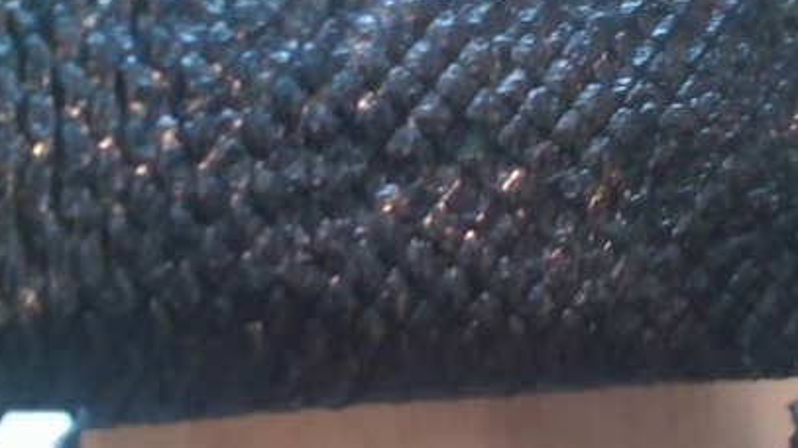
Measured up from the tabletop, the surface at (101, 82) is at 9.8 centimeters.
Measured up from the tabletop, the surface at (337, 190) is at 10.0 centimeters.
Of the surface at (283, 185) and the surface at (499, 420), the surface at (499, 420) is lower.
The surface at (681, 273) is 9.9 centimeters above the tabletop.
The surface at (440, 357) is 9.6 centimeters above the tabletop.
